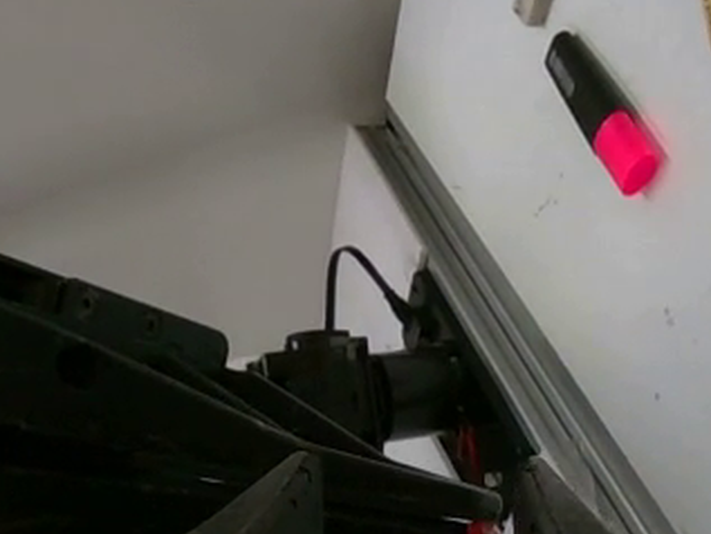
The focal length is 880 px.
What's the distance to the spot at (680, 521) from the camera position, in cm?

39.8

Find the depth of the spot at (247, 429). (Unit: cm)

16.0

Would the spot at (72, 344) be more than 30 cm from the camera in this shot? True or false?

False

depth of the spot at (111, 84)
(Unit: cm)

73.2

